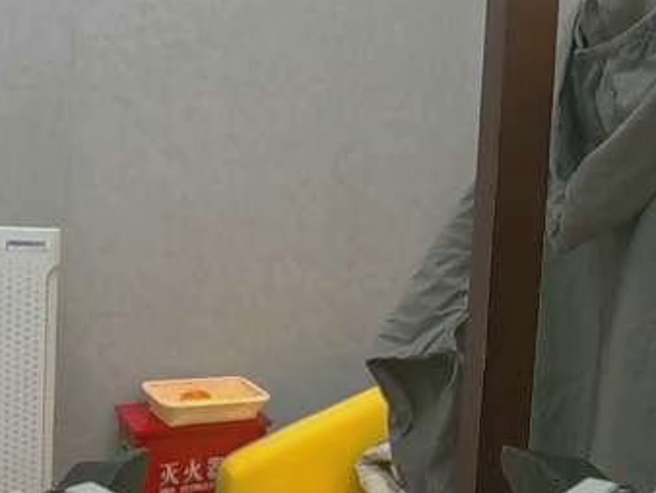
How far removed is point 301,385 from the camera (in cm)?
215.9

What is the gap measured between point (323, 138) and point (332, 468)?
891mm

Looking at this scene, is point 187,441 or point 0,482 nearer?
point 0,482

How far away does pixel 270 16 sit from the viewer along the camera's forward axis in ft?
6.714

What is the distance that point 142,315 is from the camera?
192.4cm

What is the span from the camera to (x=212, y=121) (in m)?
1.985

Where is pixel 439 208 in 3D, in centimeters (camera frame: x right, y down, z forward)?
(33.4, -11.2, 233.8)

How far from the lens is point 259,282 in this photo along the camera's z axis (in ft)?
6.808

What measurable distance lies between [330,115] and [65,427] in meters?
1.088

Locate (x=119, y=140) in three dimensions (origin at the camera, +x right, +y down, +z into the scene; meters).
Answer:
(-0.512, -0.259, 1.869)

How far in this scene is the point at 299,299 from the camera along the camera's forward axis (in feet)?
7.018

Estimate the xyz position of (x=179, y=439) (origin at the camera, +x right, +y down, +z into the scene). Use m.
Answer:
(-0.354, 0.461, 1.787)

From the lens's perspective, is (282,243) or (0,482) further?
(282,243)

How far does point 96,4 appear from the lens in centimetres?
182.5

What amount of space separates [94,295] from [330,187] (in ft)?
2.357

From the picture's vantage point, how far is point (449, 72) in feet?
7.655

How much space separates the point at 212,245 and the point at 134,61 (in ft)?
1.638

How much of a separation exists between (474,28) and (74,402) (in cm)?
156.7

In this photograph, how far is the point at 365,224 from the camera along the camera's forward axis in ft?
7.315

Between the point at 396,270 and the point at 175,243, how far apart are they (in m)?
0.684

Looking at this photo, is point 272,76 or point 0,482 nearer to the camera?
point 0,482
